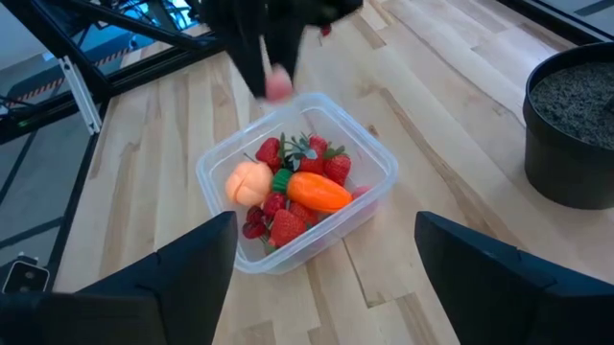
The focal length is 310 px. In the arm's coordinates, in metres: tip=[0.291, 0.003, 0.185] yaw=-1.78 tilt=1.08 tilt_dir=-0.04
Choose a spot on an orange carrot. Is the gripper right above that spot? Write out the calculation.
Orange carrot: pixel (317, 190)
Going straight down, the gripper lands at: (390, 341)
Error right in the picture ≈ -0.048 m
Error up in the picture ≈ 0.135 m
Picture right, in the arm's axes = (cos(yaw), sin(yaw)) = (cos(-1.78), sin(-1.78)) = (-0.208, -0.978)
Picture up, in the arm's axes = (-sin(yaw), cos(yaw)) = (0.978, -0.208)
Move = error right × picture right + error up × picture up = -0.048 × (-0.208, -0.978) + 0.135 × (0.978, -0.208) = (0.142, 0.019) m
Goal = tip + move = (0.291, 0.003) + (0.142, 0.019) = (0.433, 0.022) m
Length of the move = √(0.142² + 0.019²) = 0.143 m
Lined up (within 0.02 m)? 0.143 ≥ 0.02, so no
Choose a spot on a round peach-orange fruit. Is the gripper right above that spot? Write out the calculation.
Round peach-orange fruit: pixel (247, 180)
Going straight down, the gripper lands at: (390, 341)
Error right in the picture ≈ -0.123 m
Error up in the picture ≈ 0.156 m
Picture right, in the arm's axes = (cos(yaw), sin(yaw)) = (cos(-1.78), sin(-1.78)) = (-0.208, -0.978)
Picture up, in the arm's axes = (-sin(yaw), cos(yaw)) = (0.978, -0.208)
Move = error right × picture right + error up × picture up = -0.123 × (-0.208, -0.978) + 0.156 × (0.978, -0.208) = (0.178, 0.088) m
Goal = tip + move = (0.291, 0.003) + (0.178, 0.088) = (0.469, 0.091) m
Length of the move = √(0.178² + 0.088²) = 0.199 m
Lined up (within 0.02 m)? 0.199 ≥ 0.02, so no
